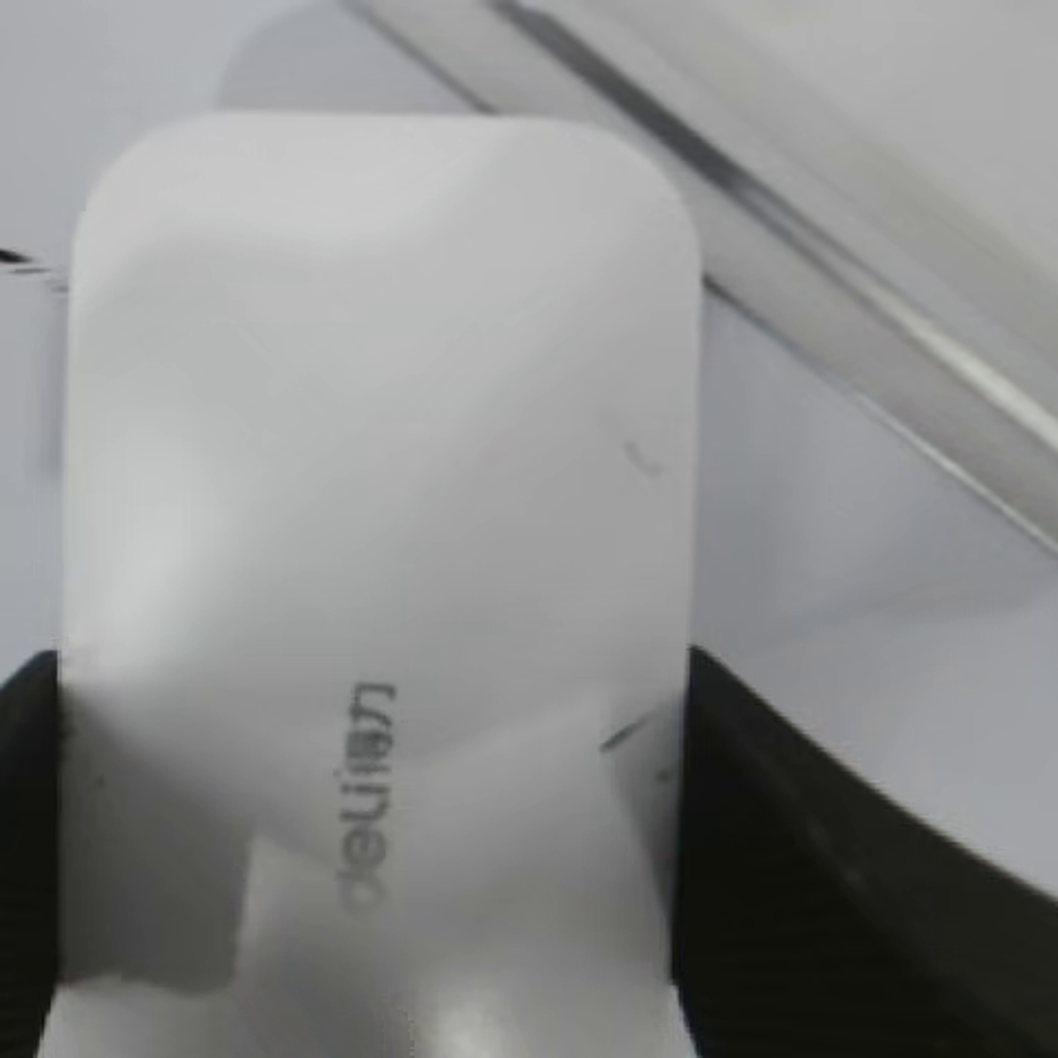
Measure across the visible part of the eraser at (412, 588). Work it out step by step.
Actual span: about 5.9 cm
Opposite edges: (65, 583), (689, 593)
Apparent span = sqrt((689 - 65)^2 + (593 - 583)^2) = 624 px
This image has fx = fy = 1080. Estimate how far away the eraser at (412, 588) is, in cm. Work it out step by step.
Depth = focal length * actual span / apparent span = 1080 * 5.9 / 624 = 10.2 cm
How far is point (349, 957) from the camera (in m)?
0.104
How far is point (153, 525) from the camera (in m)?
0.102
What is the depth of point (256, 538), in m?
0.102
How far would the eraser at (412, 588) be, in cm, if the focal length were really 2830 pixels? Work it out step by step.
Depth = focal length * actual span / apparent span = 2830 * 5.9 / 624 = 26.8 cm
